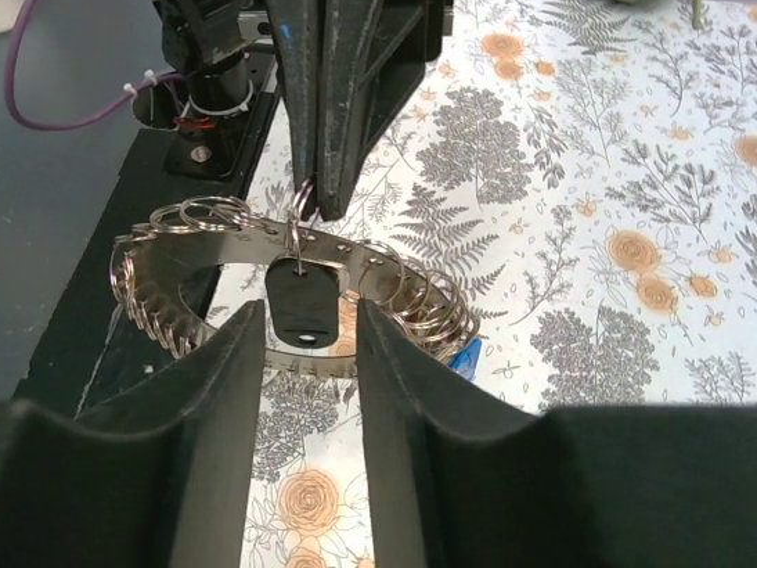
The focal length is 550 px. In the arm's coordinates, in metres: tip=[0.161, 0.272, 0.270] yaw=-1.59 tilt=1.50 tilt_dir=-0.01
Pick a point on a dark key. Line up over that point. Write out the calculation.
Dark key: at (303, 301)
Going straight down, the gripper lands at: (326, 498)
Offset right in the image ≈ -0.002 m
Offset up in the image ≈ 0.013 m
Image right, in the arm's axes = (cos(yaw), sin(yaw)) = (cos(-1.59), sin(-1.59)) = (-0.019, -1.000)
Image up, in the arm's axes = (-sin(yaw), cos(yaw)) = (1.000, -0.019)
Move = offset right * image right + offset up * image up = -0.002 * (-0.019, -1.000) + 0.013 * (1.000, -0.019) = (0.013, 0.002) m
New position = tip + move = (0.161, 0.272) + (0.013, 0.002) = (0.174, 0.274) m
Distance to move = sqrt(0.013^2 + 0.002^2) = 0.013 m
Lined up before the move (within 0.02 m)? 0.013 < 0.02, so yes
